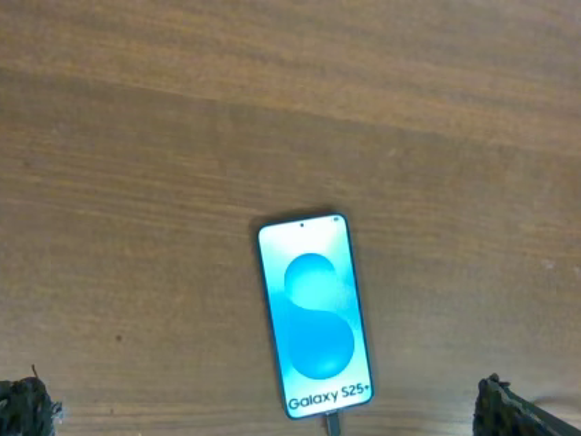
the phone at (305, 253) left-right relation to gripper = right
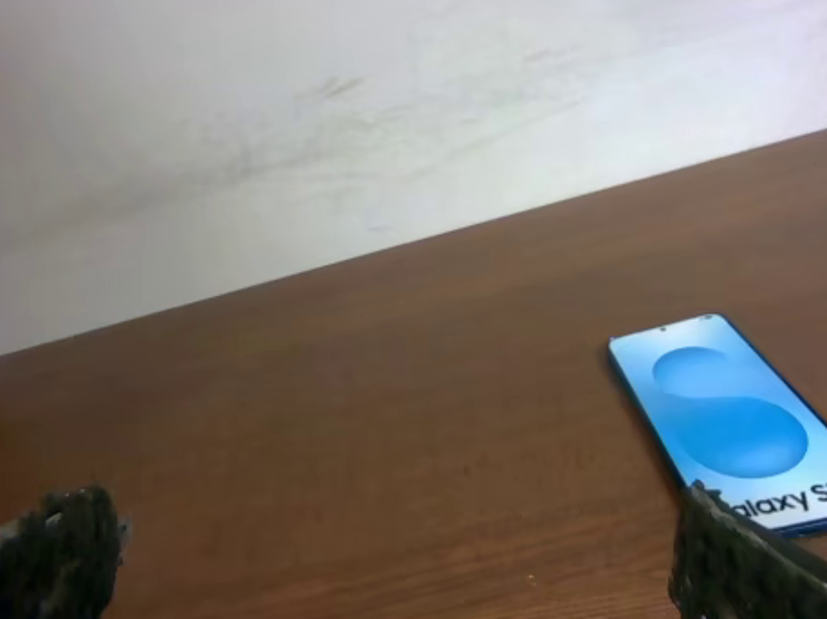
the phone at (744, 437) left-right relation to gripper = right
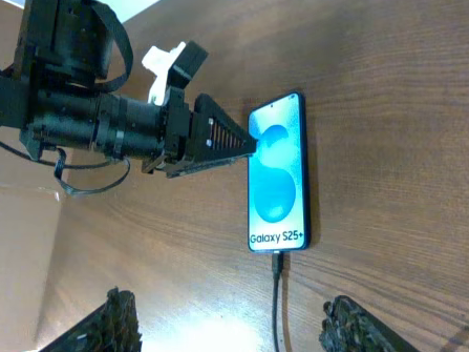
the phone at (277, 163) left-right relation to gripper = right
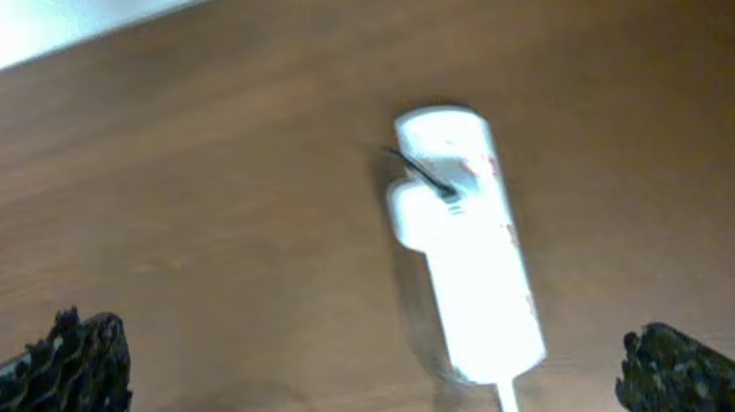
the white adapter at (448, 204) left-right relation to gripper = right
